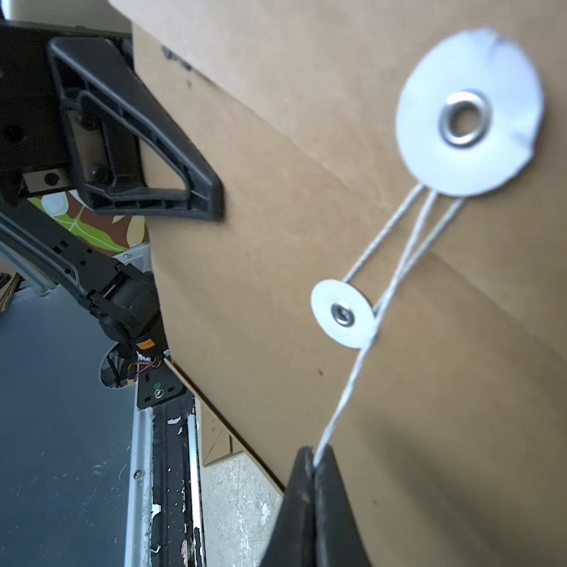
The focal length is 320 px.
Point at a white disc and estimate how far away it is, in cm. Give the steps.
Pixel: (476, 73)
Edge pixels: (401, 95), (537, 128)
Apparent span = sqrt((537 - 401)^2 + (128 - 95)^2) = 140 px
Actual span ≈ 2.3 cm
Distance = focal length * actual span / apparent span = 320 * 2.3 / 140 = 5.3 cm
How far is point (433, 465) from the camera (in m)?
0.104
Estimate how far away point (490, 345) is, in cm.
7.4
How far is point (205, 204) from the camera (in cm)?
11.6
